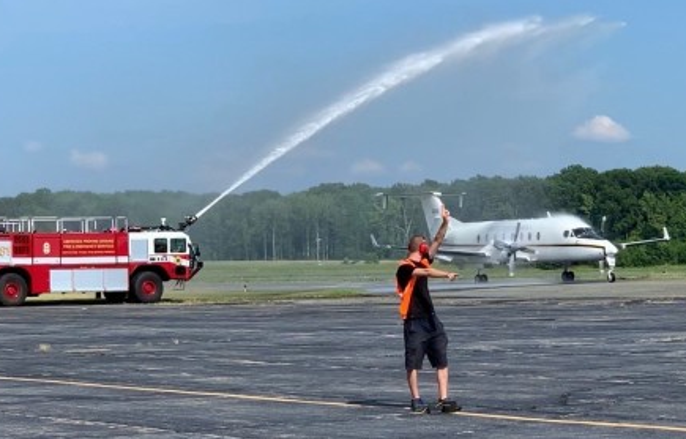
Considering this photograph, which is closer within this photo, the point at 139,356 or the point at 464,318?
the point at 139,356

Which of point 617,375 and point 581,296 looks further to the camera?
point 581,296

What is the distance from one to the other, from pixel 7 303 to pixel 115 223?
5907 mm

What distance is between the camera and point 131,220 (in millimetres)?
67429

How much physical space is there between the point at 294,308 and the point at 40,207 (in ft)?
71.2

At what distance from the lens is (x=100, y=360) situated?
30.5m

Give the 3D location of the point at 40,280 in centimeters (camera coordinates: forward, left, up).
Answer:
(6307, 1204, -241)

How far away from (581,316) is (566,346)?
1311 cm

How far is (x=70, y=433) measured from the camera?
18044 millimetres

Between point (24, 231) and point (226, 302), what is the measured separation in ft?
30.8

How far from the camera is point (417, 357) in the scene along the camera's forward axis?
19881 millimetres

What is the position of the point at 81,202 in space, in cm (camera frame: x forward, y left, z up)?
(7250, 1197, 76)

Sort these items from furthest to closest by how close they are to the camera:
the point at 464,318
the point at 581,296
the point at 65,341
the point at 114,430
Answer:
the point at 581,296, the point at 464,318, the point at 65,341, the point at 114,430

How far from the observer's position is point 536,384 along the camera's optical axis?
928 inches

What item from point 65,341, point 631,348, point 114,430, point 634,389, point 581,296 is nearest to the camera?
point 114,430

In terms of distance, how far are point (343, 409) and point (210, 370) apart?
7533 millimetres

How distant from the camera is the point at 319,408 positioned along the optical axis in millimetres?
20649

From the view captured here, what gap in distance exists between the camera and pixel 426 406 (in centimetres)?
1976

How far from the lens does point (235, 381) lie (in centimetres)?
2515

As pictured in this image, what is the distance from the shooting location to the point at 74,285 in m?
63.6

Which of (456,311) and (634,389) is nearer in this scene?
(634,389)

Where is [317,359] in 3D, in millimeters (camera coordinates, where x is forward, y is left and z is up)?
(29750, 475, -2629)

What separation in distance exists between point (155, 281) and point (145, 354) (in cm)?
3217
